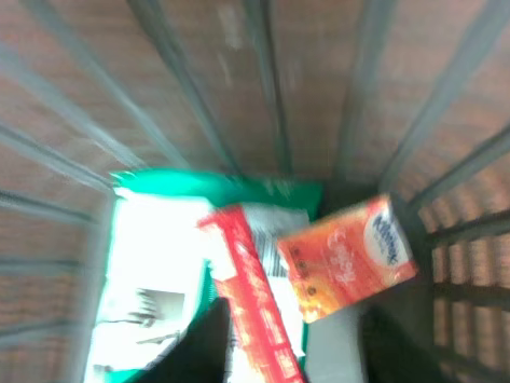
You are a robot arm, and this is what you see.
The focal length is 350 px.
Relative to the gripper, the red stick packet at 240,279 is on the left.
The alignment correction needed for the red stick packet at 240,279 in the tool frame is 35 millimeters to the left and 74 millimeters down.
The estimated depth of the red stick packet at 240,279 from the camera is 222 millimeters.
